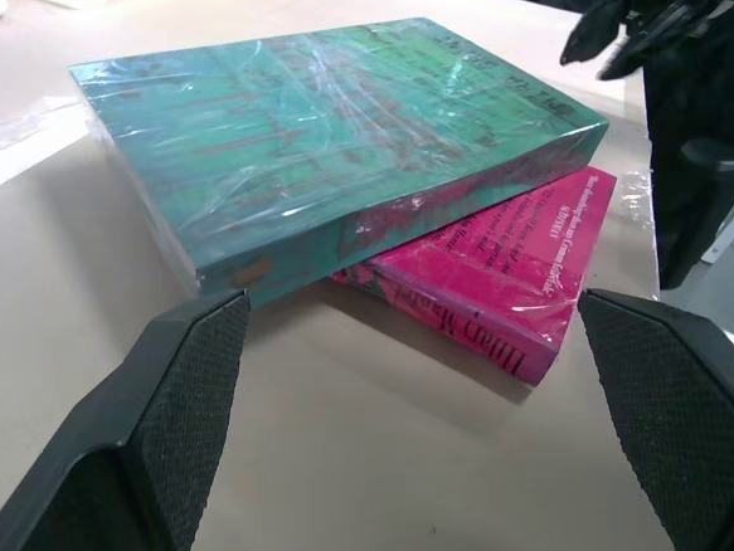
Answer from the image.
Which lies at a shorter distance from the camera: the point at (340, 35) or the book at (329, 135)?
book at (329, 135)

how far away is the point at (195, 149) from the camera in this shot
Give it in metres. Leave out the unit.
0.206

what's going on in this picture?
a teal book wrapped in clear plastic rests partly on top of a pink book on a pale surface, with dark gripper fingers on either side.

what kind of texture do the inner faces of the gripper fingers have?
a fine, bumpy grid-like texture

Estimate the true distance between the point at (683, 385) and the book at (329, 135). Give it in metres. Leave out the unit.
0.188

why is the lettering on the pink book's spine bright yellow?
the lettering on that spine is actually dark, not yellow.

